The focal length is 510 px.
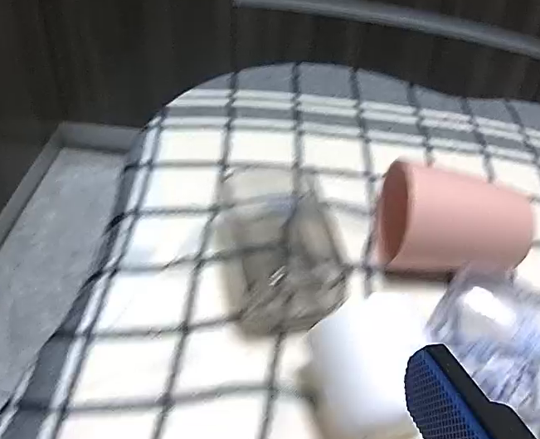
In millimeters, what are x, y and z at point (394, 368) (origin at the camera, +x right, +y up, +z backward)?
(62, -72, -237)

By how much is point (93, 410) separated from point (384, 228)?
0.23 meters

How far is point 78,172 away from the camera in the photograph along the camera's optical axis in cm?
109.1

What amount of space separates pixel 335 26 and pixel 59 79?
57.7 centimetres

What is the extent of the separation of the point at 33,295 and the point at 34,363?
26.24 inches

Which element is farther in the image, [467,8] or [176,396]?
[467,8]

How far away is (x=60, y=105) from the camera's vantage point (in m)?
1.03

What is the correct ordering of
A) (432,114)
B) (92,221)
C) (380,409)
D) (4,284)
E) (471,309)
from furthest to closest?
(92,221), (4,284), (432,114), (471,309), (380,409)

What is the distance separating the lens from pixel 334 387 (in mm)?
245

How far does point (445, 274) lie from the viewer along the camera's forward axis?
35.7 cm

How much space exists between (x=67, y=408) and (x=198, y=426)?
2.97 inches

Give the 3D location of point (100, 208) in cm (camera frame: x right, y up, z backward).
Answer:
(-35.3, 2.2, -102.6)

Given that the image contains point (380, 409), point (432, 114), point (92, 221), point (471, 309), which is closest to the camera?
point (380, 409)

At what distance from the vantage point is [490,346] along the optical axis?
0.829 ft

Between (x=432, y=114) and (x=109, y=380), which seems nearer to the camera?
(x=109, y=380)

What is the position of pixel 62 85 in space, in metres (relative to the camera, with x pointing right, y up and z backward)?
(-0.435, 0.285, -0.992)

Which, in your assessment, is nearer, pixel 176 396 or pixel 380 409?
pixel 380 409

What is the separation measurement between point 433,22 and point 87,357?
2.546ft

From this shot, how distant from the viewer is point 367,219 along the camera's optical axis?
387 millimetres

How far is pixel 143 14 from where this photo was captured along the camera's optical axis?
861 millimetres

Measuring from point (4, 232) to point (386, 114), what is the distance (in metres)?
0.78

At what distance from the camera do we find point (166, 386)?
279 mm

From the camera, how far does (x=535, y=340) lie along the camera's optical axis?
0.25 metres
